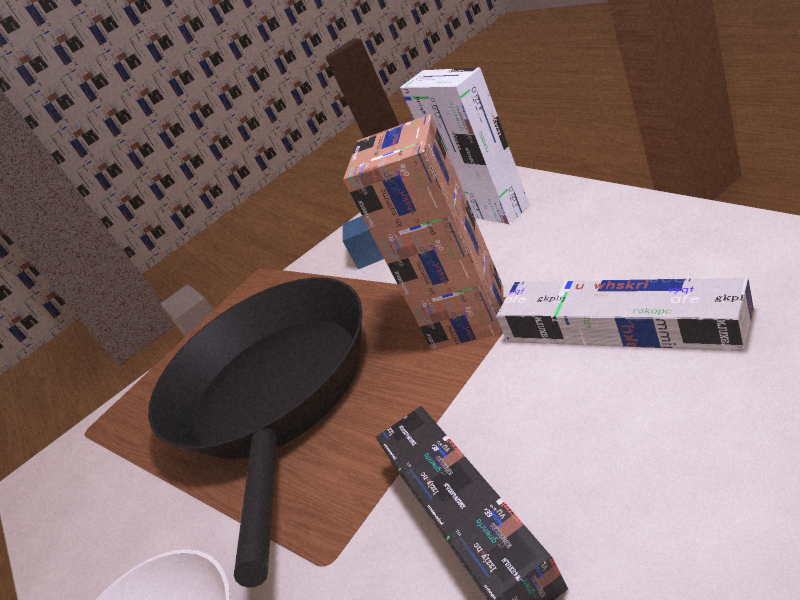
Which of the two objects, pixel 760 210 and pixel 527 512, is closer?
pixel 527 512

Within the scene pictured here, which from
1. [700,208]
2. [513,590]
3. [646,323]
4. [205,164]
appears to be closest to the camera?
[513,590]

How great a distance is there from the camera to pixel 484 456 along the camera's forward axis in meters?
0.550

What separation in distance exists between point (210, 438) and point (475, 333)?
0.282m

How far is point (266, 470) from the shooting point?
559 millimetres

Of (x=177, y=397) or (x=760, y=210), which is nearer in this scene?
(x=760, y=210)

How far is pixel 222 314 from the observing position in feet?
2.664

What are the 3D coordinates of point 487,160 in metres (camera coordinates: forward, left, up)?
(0.756, -0.093, 0.148)

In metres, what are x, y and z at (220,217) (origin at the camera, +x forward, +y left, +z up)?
(3.672, 0.923, 0.424)

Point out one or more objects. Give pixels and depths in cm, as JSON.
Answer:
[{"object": "box", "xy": [470, 513], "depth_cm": 46.7}, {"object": "pan", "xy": [257, 387], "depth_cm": 74.3}]

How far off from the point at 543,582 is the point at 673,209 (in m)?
0.415

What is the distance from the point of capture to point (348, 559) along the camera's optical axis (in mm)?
526

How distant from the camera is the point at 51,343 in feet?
10.806

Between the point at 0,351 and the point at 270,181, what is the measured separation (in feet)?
4.977

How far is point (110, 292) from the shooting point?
8.984 feet

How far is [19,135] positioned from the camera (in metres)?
2.431

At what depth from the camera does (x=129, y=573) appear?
21.88 inches

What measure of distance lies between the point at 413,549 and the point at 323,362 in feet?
0.862
